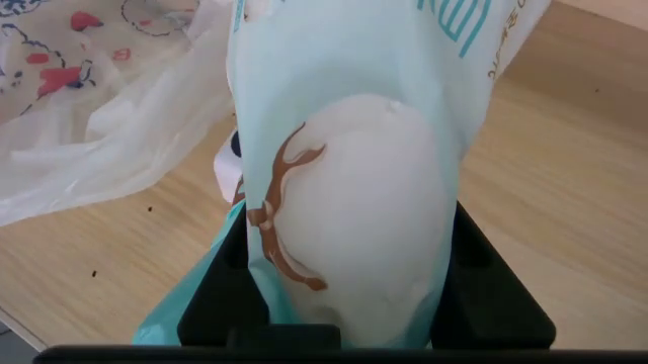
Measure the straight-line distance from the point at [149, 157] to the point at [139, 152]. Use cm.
0.6 cm
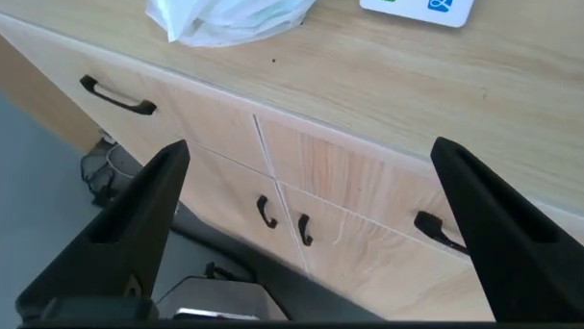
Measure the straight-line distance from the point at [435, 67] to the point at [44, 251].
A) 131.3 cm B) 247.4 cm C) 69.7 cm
A
